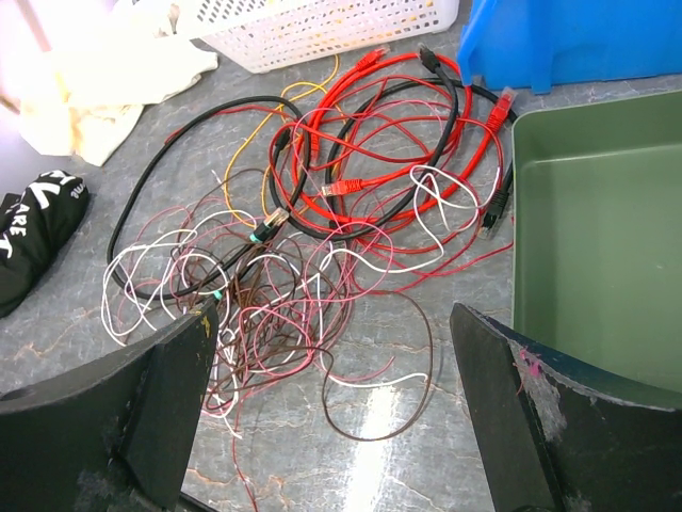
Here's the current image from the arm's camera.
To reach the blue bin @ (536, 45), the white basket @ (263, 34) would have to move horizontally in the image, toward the right.
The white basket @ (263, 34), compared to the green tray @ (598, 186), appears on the left side in the image.
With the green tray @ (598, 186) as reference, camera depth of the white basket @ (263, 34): farther.
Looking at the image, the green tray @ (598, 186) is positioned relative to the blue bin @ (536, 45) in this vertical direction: down.
